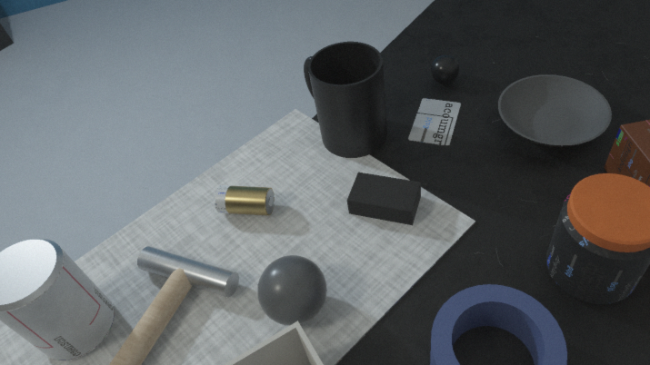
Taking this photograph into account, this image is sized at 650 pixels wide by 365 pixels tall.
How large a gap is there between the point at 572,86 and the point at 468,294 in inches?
14.36

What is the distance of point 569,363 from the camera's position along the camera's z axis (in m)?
0.45

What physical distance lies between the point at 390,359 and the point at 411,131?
0.31 meters

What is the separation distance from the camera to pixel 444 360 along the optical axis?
41.9 cm

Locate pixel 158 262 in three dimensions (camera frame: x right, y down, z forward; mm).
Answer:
(-175, 85, 554)

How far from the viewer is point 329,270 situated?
546 mm

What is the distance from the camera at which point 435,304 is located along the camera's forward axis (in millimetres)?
504

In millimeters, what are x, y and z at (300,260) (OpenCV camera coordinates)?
(-23, 74, 487)

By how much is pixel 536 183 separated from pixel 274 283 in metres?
0.33

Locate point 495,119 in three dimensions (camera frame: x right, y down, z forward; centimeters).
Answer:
(22.7, -8.4, 66.6)

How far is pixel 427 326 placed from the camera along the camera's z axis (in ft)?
1.61

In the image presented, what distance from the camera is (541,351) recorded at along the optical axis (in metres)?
0.42

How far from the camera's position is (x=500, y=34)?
79.1 centimetres

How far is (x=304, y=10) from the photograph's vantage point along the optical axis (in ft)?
7.59

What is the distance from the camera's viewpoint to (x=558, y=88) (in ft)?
2.19
